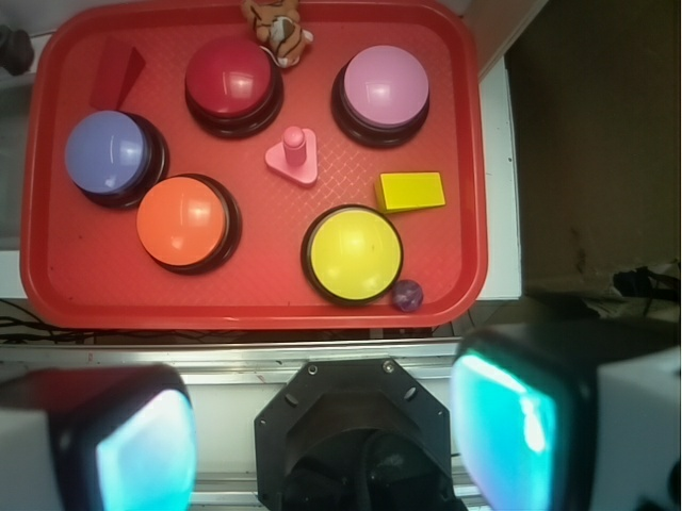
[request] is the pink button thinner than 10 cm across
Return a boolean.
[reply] true
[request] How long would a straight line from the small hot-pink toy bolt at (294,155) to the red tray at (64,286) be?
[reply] 23.2 cm
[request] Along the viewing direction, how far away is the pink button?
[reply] 27.9 cm
